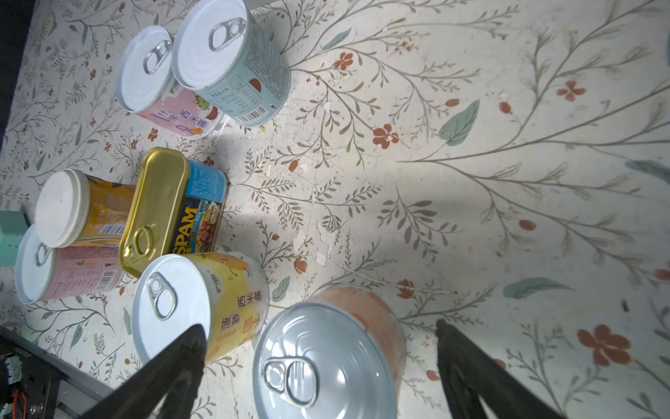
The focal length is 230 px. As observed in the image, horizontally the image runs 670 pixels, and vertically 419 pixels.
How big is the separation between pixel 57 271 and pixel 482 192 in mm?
364

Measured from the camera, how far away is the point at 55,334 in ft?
1.011

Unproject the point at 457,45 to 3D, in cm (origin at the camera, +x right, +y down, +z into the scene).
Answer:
(9.7, -10.7, 16.8)

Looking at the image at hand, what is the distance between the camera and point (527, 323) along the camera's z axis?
0.134m

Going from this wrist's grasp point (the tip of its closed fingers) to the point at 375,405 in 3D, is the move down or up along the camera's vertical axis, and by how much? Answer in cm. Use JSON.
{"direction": "down", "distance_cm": 3.1}

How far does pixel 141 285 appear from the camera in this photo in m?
0.170

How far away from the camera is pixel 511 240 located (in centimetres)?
14.2

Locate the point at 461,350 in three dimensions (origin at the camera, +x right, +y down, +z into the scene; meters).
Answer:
(0.046, 0.045, 0.077)

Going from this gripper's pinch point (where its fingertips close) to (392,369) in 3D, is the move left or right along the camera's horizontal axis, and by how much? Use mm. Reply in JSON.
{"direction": "right", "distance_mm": 33}

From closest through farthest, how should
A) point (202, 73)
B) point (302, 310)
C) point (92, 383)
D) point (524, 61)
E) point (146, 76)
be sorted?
point (302, 310) < point (524, 61) < point (202, 73) < point (146, 76) < point (92, 383)

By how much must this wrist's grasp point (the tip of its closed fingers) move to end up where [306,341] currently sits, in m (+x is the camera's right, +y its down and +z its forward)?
(-0.007, 0.014, 0.023)

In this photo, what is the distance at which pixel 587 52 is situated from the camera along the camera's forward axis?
0.459 ft

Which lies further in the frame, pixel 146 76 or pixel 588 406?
pixel 146 76

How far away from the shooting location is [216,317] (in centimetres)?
14.8

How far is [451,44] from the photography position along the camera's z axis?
170mm

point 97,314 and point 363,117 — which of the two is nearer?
point 363,117

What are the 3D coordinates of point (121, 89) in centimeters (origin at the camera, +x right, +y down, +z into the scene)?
(-18.7, -9.9, 21.8)

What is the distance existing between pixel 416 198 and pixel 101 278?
12.90 inches

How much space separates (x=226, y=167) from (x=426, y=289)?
0.665 ft

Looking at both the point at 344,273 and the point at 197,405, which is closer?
the point at 344,273

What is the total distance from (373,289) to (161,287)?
0.486 feet

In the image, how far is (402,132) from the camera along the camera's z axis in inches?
6.88

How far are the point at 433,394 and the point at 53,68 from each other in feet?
2.295

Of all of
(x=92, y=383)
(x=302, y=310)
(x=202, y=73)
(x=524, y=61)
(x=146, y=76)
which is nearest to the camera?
(x=302, y=310)

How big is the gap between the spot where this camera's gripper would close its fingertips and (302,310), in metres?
0.027

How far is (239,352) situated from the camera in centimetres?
20.3

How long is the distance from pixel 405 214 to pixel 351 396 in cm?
10.6
